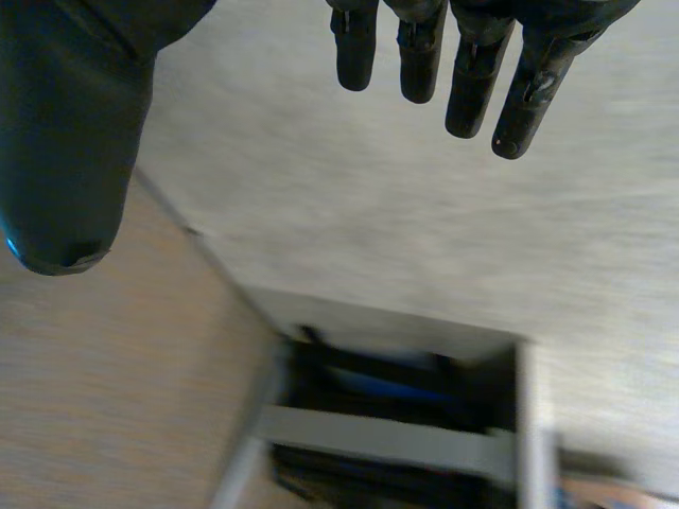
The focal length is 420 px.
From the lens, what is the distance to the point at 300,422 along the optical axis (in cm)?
123.7

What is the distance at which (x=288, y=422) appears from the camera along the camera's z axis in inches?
49.21
